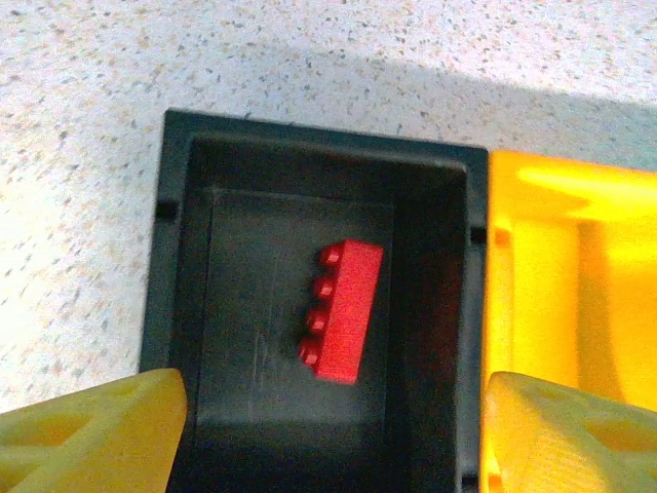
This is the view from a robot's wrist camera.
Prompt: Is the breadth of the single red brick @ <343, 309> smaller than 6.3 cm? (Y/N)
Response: Y.

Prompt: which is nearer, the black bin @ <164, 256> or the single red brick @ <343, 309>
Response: The black bin.

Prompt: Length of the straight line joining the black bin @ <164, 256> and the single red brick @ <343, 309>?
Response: Approx. 8.5 cm.

